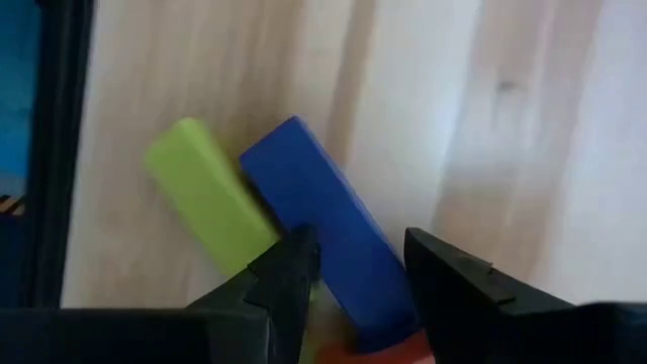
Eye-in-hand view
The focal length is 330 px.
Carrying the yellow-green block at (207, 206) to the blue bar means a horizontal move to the right in the frame.
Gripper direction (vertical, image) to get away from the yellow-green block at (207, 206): down.
